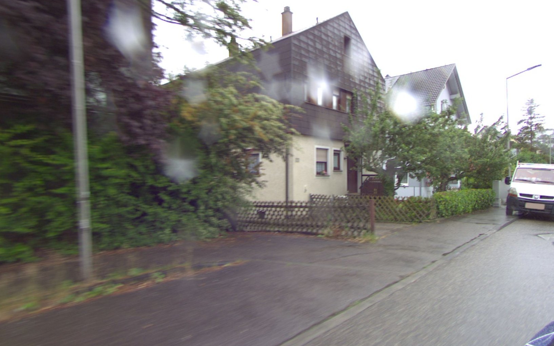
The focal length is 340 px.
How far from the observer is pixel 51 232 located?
5267mm

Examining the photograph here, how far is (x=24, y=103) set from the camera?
5.54 metres

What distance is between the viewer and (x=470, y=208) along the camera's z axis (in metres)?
14.5

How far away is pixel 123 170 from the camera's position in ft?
17.7

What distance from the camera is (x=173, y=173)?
725cm

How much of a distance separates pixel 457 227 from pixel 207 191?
7.34m

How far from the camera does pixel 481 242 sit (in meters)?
7.96

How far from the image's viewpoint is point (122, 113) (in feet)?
16.9

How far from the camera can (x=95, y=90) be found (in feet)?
17.6

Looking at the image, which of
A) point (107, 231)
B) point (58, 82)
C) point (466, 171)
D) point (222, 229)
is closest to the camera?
point (58, 82)

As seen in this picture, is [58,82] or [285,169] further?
[285,169]

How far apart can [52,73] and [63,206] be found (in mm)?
2060

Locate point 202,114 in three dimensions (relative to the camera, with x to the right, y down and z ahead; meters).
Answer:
(-1.68, -1.27, 7.54)

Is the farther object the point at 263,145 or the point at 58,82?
the point at 263,145

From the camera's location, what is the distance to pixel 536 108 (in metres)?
53.1

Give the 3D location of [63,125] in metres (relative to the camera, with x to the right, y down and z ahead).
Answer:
(-3.73, -0.80, 5.78)

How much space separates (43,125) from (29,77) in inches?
49.5

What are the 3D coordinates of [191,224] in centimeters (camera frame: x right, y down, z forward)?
(-192, 112, 742)

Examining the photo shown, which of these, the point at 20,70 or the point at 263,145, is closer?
the point at 20,70

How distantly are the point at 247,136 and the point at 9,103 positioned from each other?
454 centimetres

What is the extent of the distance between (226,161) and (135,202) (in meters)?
2.41

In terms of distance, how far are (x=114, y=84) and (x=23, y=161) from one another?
6.08ft

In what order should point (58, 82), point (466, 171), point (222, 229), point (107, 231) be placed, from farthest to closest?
point (466, 171) → point (222, 229) → point (107, 231) → point (58, 82)
